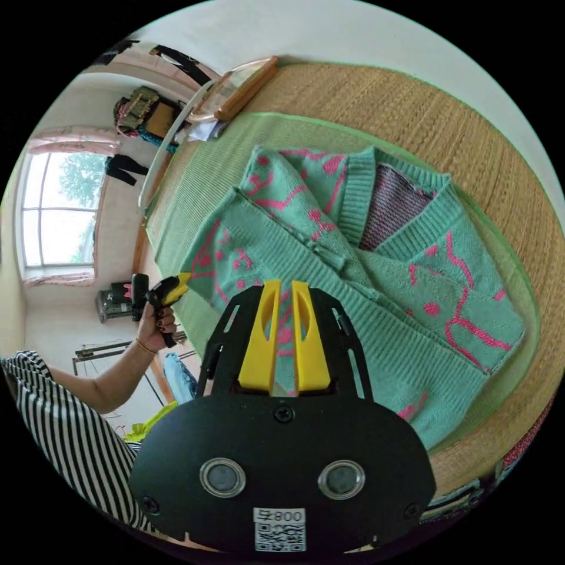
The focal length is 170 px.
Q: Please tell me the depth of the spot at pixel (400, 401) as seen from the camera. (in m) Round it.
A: That's 0.17m.
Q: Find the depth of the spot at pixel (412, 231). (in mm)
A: Somewhere near 184mm.
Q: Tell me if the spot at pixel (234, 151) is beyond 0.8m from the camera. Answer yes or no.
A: no
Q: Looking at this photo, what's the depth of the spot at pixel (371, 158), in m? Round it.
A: That's 0.19m.
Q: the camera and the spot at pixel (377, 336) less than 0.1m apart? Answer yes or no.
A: no
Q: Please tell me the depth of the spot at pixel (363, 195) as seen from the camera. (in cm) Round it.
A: I'd estimate 22cm.
